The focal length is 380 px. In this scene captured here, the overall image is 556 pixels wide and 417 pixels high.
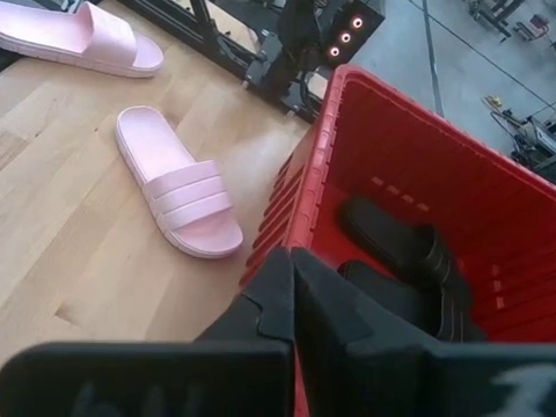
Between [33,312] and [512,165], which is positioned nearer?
[33,312]

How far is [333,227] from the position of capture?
0.641 m

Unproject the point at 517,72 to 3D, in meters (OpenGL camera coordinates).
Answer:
(2.895, 1.657, -4.813)

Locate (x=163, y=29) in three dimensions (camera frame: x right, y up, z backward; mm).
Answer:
(-217, 339, -694)

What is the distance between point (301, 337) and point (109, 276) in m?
0.389

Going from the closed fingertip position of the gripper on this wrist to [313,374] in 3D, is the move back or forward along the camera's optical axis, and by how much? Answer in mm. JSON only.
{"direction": "back", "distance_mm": 33}

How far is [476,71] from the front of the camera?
177.40 inches

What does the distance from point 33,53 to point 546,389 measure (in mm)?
640

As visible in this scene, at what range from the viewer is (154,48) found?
622mm

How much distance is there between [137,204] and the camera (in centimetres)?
48.1

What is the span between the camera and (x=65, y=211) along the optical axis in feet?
1.398

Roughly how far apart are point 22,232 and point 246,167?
33.9 cm

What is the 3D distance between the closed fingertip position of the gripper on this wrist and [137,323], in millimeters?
354

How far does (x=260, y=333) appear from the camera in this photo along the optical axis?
0.060 metres

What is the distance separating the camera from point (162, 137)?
0.519 m

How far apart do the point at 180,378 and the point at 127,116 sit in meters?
0.538

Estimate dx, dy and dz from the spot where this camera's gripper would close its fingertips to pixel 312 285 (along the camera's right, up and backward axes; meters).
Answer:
(0.006, 0.002, 0.029)

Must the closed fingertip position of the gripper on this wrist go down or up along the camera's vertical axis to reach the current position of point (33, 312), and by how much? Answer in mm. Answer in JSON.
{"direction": "down", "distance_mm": 86}

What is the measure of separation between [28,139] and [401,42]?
4090 mm

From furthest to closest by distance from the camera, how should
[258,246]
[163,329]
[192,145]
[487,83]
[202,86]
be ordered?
[487,83] > [202,86] > [192,145] > [258,246] > [163,329]

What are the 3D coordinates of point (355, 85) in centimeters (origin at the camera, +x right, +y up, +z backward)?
(10.9, 17.6, -54.9)

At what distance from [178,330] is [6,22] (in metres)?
0.474

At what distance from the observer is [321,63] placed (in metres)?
0.690

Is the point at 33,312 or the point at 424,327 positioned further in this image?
the point at 424,327

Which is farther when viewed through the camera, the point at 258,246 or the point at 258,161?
the point at 258,161

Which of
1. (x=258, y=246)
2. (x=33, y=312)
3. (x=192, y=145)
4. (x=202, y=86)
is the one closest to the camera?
(x=33, y=312)

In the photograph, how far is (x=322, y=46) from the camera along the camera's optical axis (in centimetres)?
66.6
